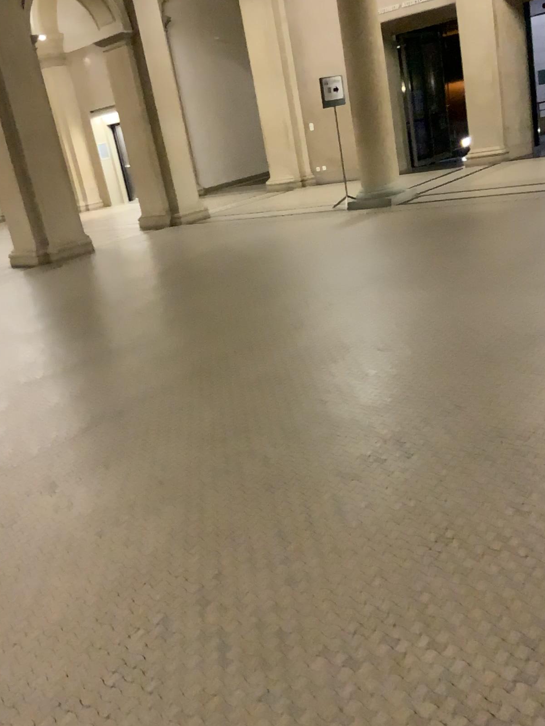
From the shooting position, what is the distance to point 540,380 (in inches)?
132

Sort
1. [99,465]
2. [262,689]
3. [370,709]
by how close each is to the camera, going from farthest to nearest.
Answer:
[99,465] > [262,689] > [370,709]

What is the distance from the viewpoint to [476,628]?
1.92 metres

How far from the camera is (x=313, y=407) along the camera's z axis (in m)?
3.54

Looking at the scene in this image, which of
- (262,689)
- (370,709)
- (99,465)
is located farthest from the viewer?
(99,465)

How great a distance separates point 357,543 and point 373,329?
2.34m

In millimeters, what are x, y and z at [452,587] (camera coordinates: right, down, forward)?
(513, 642, 2090)

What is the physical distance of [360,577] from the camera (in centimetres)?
221

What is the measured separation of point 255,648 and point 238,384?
2165mm

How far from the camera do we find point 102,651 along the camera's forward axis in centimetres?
210

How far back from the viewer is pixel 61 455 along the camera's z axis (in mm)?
3554

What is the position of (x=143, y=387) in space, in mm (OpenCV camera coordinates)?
(-766, 145, 4296)

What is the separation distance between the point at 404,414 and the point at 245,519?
3.27ft

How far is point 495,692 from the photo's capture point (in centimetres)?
171

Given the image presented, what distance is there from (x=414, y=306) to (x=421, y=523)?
267cm

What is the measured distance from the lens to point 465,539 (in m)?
2.29

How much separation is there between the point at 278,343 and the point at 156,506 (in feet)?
6.41

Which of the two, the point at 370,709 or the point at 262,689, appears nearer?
the point at 370,709

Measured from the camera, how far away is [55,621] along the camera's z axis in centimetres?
227

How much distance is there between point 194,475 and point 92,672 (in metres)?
1.12

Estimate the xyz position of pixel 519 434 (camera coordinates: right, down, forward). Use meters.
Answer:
(0.98, 0.28, 2.88)
